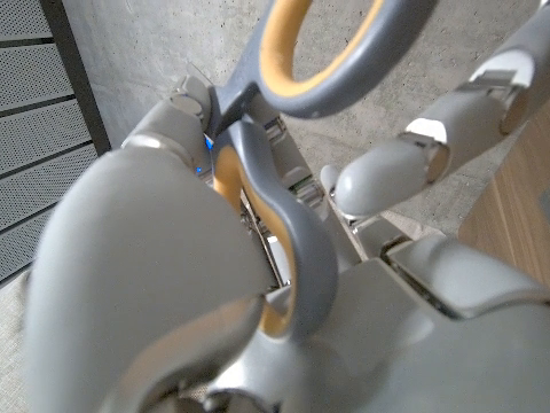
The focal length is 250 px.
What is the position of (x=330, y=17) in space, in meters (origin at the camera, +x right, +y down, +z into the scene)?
(0.134, -0.419, 0.632)

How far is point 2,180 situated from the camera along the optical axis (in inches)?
38.62

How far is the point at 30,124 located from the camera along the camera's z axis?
101.8cm

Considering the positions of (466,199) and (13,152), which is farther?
(13,152)

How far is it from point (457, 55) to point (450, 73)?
0.109ft

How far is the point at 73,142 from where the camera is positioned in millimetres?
1176

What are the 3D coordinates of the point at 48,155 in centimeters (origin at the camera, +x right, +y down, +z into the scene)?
(-99.4, -20.4, 109.9)

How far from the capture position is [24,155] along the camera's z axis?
1.023 m

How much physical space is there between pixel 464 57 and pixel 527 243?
37.8 cm

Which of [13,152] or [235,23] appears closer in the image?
[235,23]

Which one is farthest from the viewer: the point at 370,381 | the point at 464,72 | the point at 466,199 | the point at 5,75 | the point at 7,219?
the point at 7,219

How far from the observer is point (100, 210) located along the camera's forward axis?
5.1 cm

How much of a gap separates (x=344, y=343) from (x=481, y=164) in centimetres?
75.9

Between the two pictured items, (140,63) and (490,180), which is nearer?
(490,180)

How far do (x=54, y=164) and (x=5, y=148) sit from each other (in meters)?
0.170

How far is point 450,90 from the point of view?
59.7cm

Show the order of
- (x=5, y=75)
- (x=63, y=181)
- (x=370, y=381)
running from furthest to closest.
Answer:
(x=63, y=181) > (x=5, y=75) > (x=370, y=381)

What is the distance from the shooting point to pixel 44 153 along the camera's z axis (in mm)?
1081

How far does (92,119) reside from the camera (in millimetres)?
1224

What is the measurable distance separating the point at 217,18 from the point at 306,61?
0.297 m

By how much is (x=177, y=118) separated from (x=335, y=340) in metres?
0.080

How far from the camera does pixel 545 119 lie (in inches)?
18.98

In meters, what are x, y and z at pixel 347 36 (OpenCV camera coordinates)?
(0.176, -0.380, 0.635)
